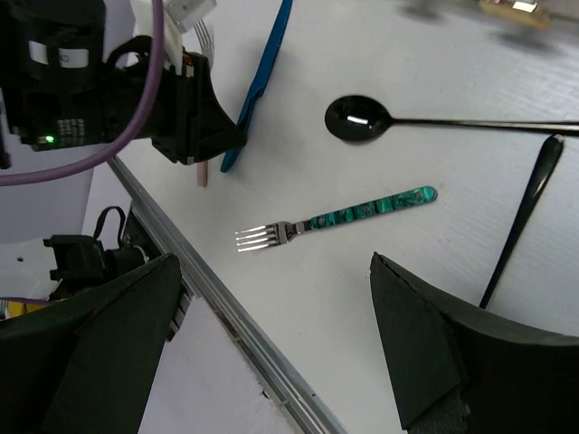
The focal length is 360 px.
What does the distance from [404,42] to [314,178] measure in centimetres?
13.7

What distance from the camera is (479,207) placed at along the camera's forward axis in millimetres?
245

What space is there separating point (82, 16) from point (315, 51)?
201 mm

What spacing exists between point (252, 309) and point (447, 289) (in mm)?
225

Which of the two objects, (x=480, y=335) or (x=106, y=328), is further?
(x=106, y=328)

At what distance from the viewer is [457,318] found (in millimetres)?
81

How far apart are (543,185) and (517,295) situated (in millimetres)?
72

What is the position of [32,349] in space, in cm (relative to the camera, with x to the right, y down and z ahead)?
(-4.7, 2.3, 6.4)

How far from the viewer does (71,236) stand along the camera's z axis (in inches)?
18.71

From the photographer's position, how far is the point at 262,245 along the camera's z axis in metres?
0.391

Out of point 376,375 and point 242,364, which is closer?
point 376,375

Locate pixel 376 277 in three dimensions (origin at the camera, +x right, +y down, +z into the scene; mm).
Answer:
(34, 22, 140)

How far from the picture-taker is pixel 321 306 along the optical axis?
34.1 cm

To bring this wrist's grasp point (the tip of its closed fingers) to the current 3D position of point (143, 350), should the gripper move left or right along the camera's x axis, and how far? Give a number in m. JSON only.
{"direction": "left", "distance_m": 0.041}

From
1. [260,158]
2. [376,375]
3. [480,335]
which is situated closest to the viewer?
[480,335]

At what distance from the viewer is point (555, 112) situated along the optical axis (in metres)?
0.214

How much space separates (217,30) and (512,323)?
47.0 cm

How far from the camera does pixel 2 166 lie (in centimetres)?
24.7

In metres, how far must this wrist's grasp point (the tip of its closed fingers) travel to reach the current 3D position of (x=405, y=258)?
0.166

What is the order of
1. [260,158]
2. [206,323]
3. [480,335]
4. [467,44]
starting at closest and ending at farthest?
[480,335], [467,44], [260,158], [206,323]

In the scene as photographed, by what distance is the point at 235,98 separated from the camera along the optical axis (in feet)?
1.380

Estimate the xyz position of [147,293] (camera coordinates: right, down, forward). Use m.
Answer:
(-0.046, 0.023, 0.115)

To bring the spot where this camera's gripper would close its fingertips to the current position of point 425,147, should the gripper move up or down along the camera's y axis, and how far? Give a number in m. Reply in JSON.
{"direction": "up", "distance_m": 0.073}

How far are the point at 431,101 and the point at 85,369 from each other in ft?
0.888

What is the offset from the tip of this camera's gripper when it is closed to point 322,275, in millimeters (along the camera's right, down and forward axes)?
(38, 34, 190)

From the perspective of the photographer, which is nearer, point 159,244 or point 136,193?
point 159,244

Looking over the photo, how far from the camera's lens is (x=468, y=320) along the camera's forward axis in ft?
0.261
